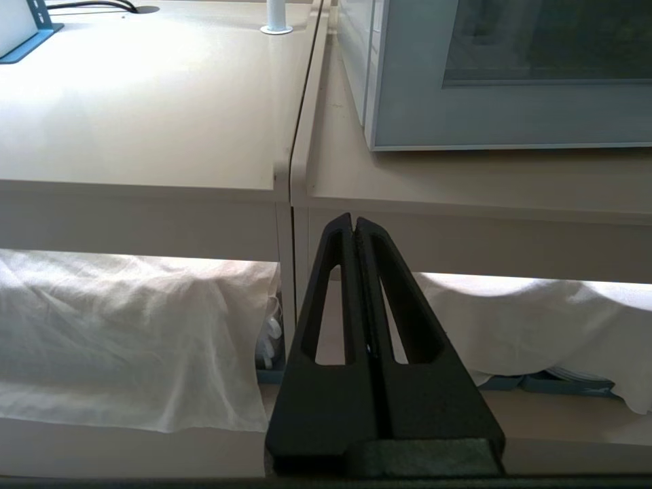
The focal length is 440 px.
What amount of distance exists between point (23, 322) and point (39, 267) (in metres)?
0.099

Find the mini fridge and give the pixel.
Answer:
(352, 55)

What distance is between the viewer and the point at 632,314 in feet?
2.177

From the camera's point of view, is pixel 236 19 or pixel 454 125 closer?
pixel 454 125

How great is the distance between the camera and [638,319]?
2.182ft

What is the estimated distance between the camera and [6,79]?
60.3cm

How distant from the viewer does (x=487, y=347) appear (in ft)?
2.410

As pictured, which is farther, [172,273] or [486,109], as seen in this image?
[172,273]

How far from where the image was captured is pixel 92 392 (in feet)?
2.548

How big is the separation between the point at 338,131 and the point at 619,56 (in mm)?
278

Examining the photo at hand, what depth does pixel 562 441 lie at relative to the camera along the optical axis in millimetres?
765

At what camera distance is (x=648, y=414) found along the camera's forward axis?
31.18 inches

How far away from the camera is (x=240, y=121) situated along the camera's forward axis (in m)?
0.521

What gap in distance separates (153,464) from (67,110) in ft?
2.453

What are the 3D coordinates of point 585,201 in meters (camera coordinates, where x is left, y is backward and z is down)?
(-0.246, -0.427, -0.041)

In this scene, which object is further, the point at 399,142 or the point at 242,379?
the point at 242,379

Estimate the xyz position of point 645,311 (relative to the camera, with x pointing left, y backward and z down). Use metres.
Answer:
(-0.467, -0.656, 0.098)

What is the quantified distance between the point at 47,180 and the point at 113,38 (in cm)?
44.3
